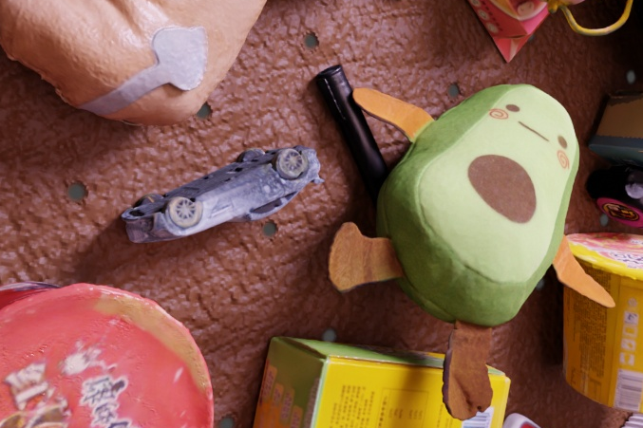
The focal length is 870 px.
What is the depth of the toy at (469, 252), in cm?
57.4
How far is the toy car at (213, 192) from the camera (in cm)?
51.0
